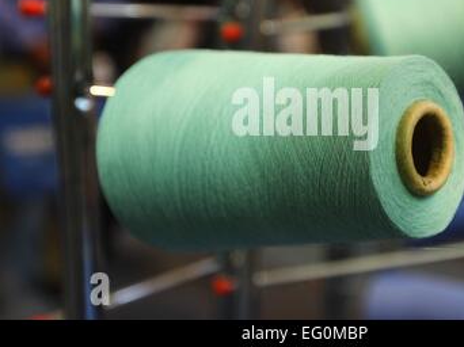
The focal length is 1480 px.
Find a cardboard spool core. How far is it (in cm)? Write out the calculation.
Position in the image: (425, 148)
Edges: (423, 195), (425, 100)
Apparent size = sqrt((425 - 423)^2 + (195 - 100)^2) = 95 px
Real size: about 4.4 cm
Depth = focal length * real size / apparent size = 1480 * 4.4 / 95 = 68.5 cm
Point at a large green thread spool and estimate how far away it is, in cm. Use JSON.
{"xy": [277, 172], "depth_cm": 67.2}
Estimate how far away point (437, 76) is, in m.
0.684
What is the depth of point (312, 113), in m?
0.670
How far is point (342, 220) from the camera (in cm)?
67.1
